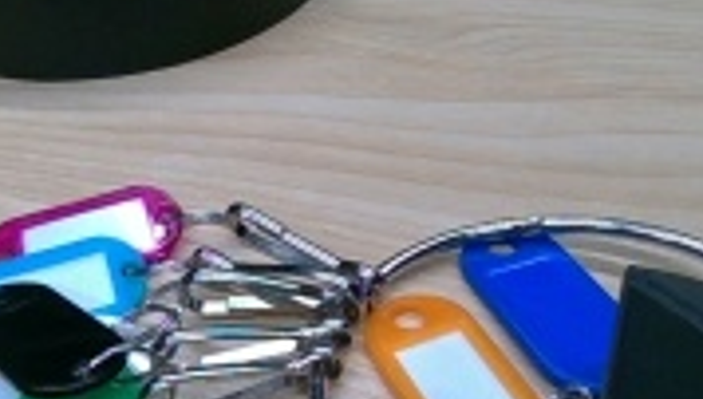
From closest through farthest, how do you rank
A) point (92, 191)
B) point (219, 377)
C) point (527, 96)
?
point (219, 377), point (92, 191), point (527, 96)

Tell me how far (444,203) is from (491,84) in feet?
0.172

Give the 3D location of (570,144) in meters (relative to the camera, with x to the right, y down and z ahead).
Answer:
(0.052, -0.013, 0.220)

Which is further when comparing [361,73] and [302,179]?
[361,73]

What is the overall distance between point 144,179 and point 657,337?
144 millimetres

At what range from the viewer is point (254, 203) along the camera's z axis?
0.665ft

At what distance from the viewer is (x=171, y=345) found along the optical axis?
152 mm

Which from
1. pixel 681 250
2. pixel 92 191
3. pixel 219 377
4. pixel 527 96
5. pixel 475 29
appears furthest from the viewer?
pixel 475 29

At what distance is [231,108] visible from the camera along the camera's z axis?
0.234m

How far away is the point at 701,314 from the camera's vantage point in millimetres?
90

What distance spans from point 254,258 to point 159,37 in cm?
8.8

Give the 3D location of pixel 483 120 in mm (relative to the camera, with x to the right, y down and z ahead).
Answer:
(32, -20, 229)

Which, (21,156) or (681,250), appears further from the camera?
(21,156)

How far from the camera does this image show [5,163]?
215mm

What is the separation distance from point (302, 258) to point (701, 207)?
0.294 ft

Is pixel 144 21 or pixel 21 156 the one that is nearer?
pixel 21 156

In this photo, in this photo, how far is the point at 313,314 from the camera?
16.9 centimetres

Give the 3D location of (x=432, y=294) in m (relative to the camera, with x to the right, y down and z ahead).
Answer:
(0.016, 0.020, 0.179)

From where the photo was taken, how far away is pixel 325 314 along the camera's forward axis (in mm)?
166

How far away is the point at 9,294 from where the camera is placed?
0.166 metres

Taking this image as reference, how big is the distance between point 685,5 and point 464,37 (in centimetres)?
6.6

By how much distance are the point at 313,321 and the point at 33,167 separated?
0.093 meters

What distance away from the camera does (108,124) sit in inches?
8.98
